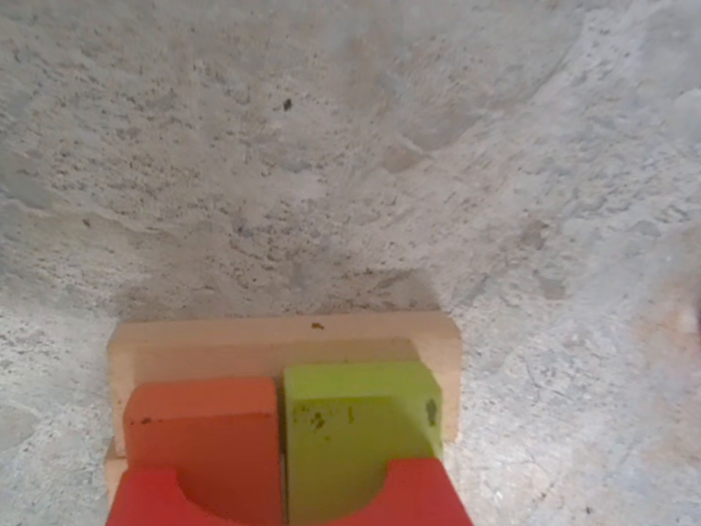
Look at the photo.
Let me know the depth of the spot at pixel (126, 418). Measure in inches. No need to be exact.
That's 4 inches.
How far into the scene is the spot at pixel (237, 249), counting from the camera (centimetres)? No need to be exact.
The camera is 14 centimetres from the spot at pixel (237, 249).
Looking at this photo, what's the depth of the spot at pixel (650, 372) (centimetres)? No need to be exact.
Roughly 16 centimetres from the viewpoint.
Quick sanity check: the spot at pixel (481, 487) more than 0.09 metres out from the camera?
Yes
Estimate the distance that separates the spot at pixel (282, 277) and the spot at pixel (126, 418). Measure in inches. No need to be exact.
I get 2 inches.
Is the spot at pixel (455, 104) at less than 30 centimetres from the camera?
Yes
